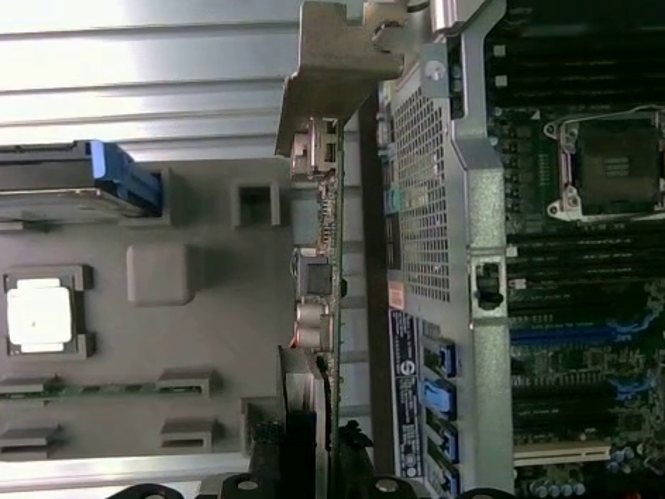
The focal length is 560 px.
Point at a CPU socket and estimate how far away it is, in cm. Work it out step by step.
Pixel: (619, 164)
Edge pixels: (616, 114), (619, 220)
Size in the image = sqrt((619 - 616)^2 + (220 - 114)^2) = 106 px
Real size: about 7.4 cm
Distance from the camera = focal length * real size / size in the image = 560 * 7.4 / 106 = 39.1 cm
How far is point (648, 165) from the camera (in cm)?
38.4
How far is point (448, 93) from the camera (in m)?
0.247
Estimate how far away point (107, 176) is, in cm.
23.6
